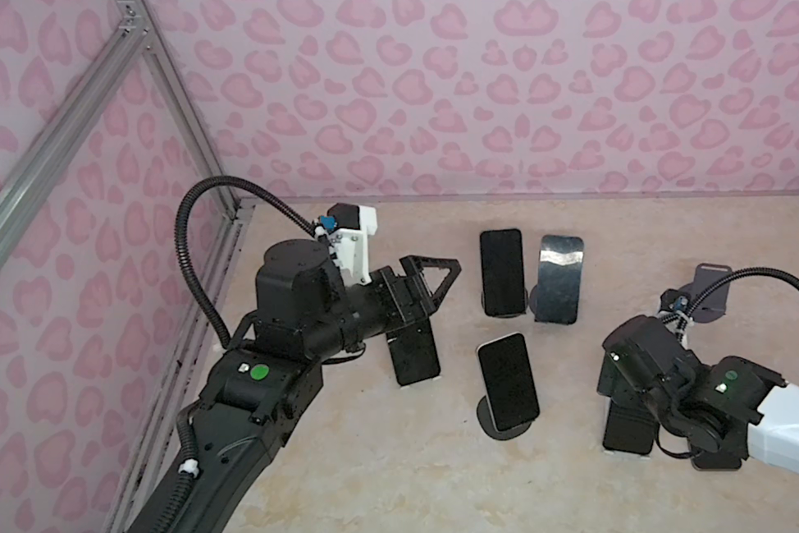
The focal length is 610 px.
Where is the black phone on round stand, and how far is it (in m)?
(505, 364), 0.837 m
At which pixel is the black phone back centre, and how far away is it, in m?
(502, 254), 0.995 m
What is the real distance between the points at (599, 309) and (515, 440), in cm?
27.9
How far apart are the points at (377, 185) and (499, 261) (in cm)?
37.4
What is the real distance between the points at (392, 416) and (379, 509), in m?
0.136
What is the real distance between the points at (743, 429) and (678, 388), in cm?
7.8
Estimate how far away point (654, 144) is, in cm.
117.3
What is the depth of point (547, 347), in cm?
102.2
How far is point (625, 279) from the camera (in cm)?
110.9
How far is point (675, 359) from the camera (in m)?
0.614
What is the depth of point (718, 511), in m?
0.853
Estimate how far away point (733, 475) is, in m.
0.884
